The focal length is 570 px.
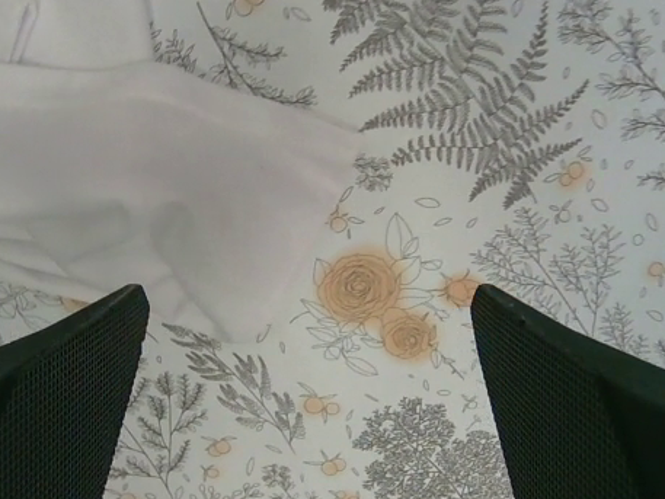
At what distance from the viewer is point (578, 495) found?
3.63 inches

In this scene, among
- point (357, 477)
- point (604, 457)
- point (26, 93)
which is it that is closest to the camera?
point (604, 457)

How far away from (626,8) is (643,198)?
9.6cm

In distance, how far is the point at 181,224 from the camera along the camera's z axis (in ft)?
0.921

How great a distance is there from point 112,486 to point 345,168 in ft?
0.776

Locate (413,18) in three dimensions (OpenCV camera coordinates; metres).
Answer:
(0.036, -0.104, 0.252)

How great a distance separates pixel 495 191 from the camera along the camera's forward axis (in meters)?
0.289

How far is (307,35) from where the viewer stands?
251 millimetres

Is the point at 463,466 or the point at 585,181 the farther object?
the point at 463,466

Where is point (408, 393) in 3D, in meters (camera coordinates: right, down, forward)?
(0.043, 0.082, 0.334)

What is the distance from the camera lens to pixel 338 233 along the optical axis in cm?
29.0

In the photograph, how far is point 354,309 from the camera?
1.012 ft

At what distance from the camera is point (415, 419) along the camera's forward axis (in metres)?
0.341

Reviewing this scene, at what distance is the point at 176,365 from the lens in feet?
1.025

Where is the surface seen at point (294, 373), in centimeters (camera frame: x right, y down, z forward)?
(-2.1, 6.8, 32.1)

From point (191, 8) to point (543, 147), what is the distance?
179 millimetres

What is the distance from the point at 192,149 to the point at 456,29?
133mm

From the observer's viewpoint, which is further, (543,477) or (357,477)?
(357,477)

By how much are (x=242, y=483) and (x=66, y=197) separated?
0.199 m

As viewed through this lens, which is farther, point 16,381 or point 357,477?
point 357,477

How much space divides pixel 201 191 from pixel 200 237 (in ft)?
0.080

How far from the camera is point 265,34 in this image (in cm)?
24.9

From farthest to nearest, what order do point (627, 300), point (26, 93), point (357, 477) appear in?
point (357, 477)
point (627, 300)
point (26, 93)
